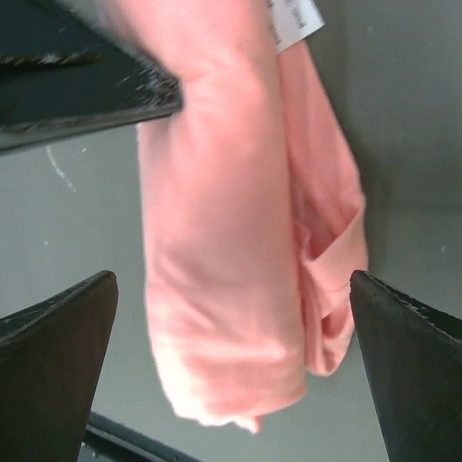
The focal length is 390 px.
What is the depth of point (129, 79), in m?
0.146
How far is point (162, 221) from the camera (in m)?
0.160
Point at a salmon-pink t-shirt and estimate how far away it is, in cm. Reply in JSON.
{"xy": [218, 242], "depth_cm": 15.2}
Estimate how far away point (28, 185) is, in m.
0.299
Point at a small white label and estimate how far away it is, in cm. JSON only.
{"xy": [293, 12], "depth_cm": 16.4}
